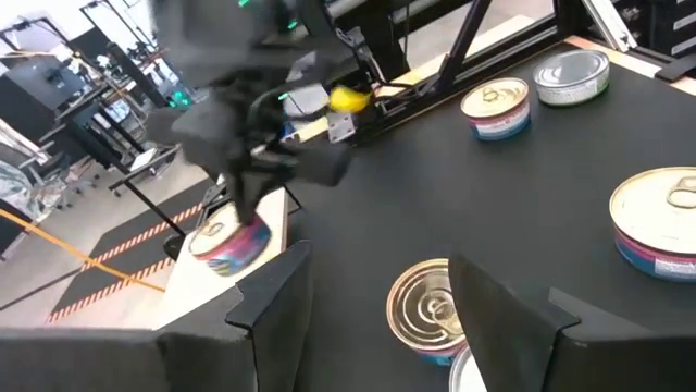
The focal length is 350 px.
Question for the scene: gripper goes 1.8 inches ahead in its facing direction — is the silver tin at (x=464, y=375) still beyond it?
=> Yes
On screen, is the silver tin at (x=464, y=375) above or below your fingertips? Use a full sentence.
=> In the image, the silver tin at (x=464, y=375) is below the fingertips.
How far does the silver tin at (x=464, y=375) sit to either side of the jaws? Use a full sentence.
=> The off-center distance of the silver tin at (x=464, y=375) from the gripper centerline is 7.5 centimeters right.
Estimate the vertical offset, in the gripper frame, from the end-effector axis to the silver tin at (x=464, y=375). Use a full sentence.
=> The up/down move of the end effector in its own frame that lines it up with the silver tin at (x=464, y=375) is 15.7 centimeters down.
